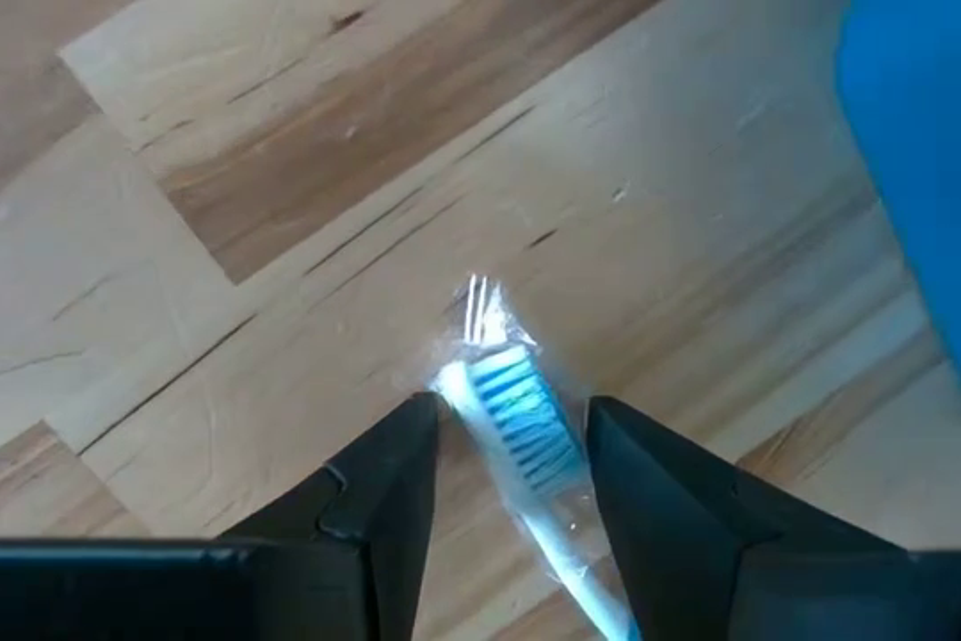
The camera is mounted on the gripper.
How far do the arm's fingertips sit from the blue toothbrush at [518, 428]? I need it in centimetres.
The blue toothbrush at [518, 428] is 0.3 cm away.
